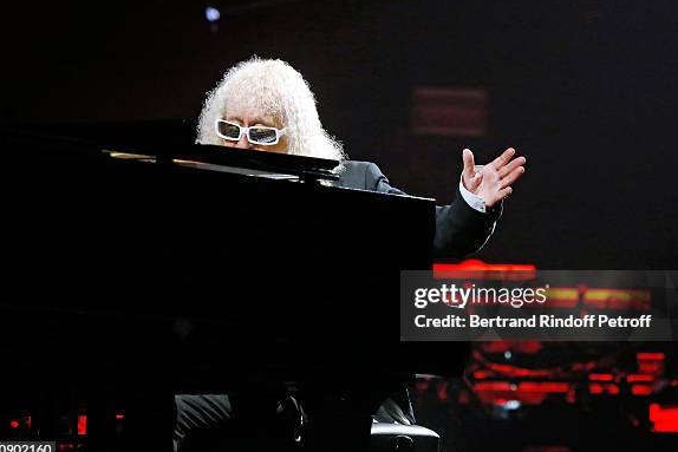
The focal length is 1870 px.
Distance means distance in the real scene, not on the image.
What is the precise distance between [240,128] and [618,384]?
8320mm

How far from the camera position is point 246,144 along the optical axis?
167 inches

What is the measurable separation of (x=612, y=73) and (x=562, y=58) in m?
0.26

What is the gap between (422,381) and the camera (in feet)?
37.0

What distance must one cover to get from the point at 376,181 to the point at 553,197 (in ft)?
20.1

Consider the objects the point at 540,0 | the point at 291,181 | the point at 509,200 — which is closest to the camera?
the point at 291,181

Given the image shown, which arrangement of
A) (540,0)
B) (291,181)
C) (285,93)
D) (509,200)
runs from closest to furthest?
(291,181)
(285,93)
(540,0)
(509,200)

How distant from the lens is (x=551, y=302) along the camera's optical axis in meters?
10.9

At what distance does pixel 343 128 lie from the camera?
30.8 feet

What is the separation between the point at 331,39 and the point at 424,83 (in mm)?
520

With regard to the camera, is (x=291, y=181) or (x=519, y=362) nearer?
(x=291, y=181)

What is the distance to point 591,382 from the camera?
1226cm

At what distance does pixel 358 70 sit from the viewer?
9.23 metres

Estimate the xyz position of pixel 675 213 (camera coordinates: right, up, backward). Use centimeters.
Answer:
(185, 7, -1030)

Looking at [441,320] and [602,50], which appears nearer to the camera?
[441,320]

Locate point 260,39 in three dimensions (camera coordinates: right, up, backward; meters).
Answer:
(-0.38, 0.90, -9.05)

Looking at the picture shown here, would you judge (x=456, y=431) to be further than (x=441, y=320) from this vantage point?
Yes

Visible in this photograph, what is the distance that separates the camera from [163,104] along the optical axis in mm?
8733

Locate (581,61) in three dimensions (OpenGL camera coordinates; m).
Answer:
(1.24, 0.84, -9.52)

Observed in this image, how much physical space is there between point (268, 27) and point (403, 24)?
675 mm

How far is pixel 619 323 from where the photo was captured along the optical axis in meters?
11.5

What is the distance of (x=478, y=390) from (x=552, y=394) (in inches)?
20.7

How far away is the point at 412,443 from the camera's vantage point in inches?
179
